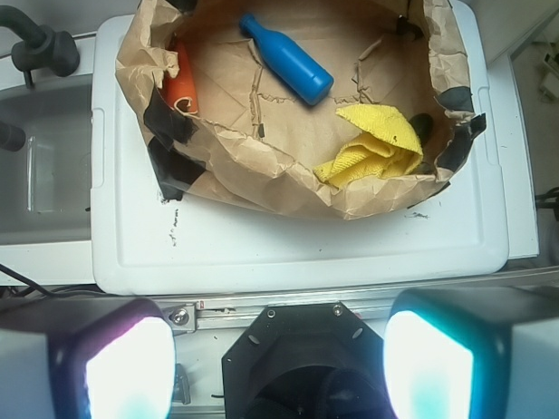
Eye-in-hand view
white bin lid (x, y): (301, 248)
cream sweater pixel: cream sweater not found
